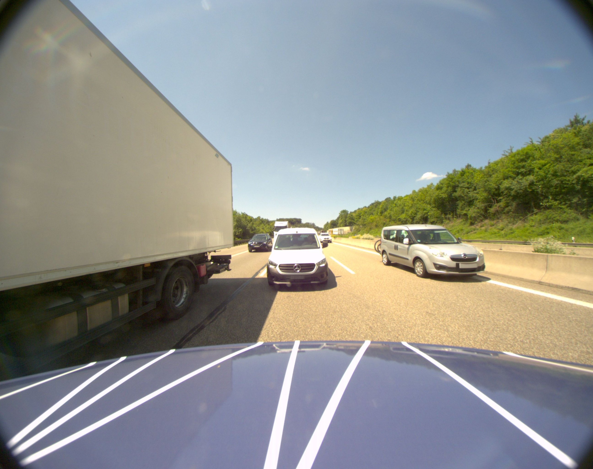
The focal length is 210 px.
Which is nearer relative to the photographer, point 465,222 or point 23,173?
point 23,173

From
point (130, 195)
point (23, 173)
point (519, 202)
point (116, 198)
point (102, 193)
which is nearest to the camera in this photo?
point (23, 173)

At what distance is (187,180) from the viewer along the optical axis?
4214 millimetres

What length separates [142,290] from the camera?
331 cm

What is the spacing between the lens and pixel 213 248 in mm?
5382

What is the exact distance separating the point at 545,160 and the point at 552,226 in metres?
12.3

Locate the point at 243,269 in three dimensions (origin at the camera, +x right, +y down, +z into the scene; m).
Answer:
(-2.72, 1.61, 10.39)

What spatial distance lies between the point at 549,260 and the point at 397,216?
74.1m

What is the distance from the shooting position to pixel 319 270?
5966 mm

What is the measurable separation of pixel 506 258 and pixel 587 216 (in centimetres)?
3449

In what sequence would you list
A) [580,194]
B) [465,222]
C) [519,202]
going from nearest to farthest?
1. [580,194]
2. [519,202]
3. [465,222]

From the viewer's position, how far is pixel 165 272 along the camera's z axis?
11.7 ft

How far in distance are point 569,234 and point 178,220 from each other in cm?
4094

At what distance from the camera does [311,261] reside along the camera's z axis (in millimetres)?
5749

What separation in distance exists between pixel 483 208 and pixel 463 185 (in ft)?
23.8

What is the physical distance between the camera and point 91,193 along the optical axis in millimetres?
2305

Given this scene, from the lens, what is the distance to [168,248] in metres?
3.60

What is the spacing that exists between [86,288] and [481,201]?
57889 millimetres

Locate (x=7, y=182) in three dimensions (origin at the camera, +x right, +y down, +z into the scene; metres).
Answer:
(-2.29, -0.42, 1.64)

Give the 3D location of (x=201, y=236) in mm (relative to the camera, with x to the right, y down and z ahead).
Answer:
(-2210, 2, 4801)

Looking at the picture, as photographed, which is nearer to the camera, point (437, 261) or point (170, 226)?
point (170, 226)

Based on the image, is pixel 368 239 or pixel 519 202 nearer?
pixel 368 239

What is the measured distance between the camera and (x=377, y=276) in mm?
7801
